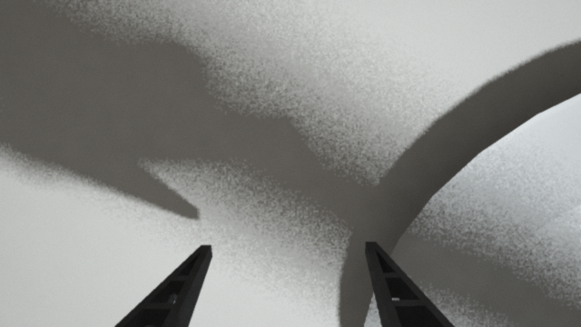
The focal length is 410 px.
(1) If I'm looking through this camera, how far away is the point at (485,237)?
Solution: 171 mm.
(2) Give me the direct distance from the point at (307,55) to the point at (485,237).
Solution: 105 mm.
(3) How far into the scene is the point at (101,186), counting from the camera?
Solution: 188 mm.
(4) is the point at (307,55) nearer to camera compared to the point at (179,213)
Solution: Yes.
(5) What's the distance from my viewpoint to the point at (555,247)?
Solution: 177 mm.
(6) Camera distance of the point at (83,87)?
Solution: 171 mm.
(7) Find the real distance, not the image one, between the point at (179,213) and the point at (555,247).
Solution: 167 mm.
